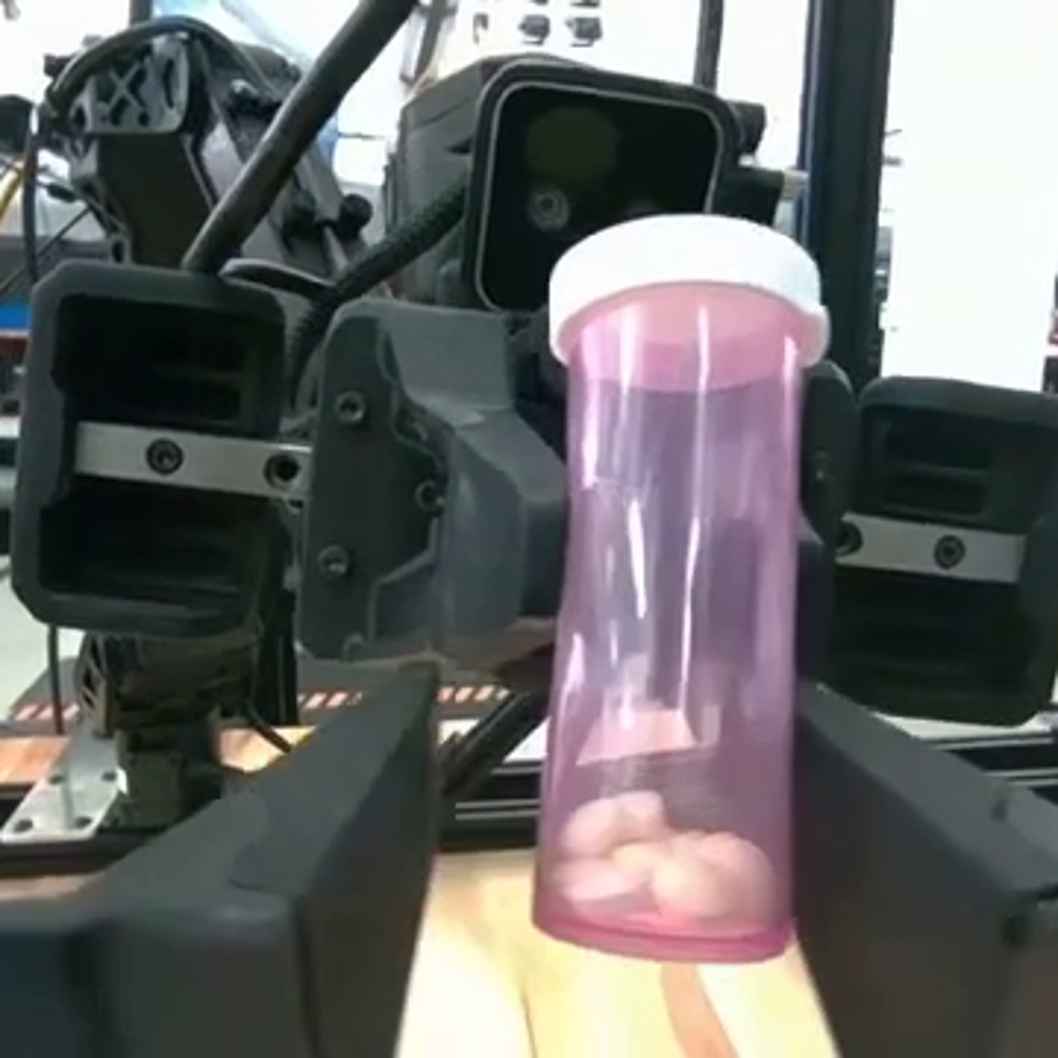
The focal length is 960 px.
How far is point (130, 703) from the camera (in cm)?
50.2
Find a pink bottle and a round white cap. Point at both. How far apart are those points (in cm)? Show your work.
Pink bottle: at (689, 324), depth ≈ 8.9 cm
Round white cap: at (683, 248), depth ≈ 9.1 cm
Difference across the image ≈ 0.8 cm
Depth difference = 9.1 − 8.9 = 0.2 cm
Straight-line distance = √(difference across the image² + depth difference²) = √(0.8² + 0.2²) = 0.8 cm
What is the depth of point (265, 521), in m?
0.17
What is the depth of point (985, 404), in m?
0.17
